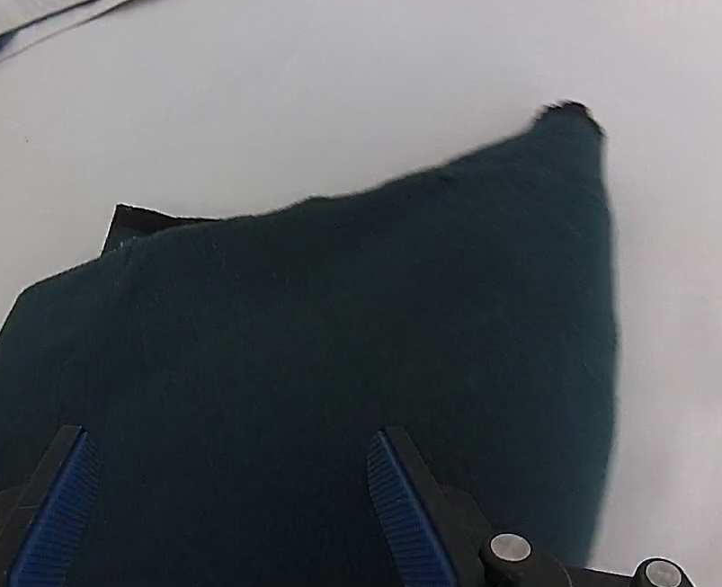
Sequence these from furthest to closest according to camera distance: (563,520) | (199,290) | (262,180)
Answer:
(262,180) → (199,290) → (563,520)

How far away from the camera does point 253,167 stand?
0.982ft

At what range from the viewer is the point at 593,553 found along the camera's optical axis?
0.163m

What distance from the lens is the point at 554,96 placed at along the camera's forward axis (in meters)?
0.278

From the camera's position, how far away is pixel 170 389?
0.182m

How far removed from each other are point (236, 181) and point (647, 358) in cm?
22.4

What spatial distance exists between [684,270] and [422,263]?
120 mm

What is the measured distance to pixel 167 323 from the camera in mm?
202

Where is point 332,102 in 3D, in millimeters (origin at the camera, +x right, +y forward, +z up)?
(-14, 314, 111)

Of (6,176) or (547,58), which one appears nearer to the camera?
(547,58)

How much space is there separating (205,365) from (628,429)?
0.154 metres

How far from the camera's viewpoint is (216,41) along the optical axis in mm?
393

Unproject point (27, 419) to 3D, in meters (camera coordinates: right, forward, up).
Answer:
(-0.136, 0.197, -0.054)

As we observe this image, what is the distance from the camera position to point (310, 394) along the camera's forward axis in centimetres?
16.4

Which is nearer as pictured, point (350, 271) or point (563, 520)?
point (563, 520)

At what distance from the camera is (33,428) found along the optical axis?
0.193m

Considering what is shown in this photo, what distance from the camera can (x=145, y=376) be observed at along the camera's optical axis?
0.189 m

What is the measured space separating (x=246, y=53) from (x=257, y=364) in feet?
0.920

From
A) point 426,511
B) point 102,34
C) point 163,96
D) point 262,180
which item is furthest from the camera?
point 102,34

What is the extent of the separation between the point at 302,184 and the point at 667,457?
212 mm

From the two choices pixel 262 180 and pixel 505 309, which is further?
pixel 262 180

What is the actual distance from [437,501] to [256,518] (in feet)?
0.235

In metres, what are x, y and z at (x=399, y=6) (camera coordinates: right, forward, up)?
(0.036, 0.359, 0.201)
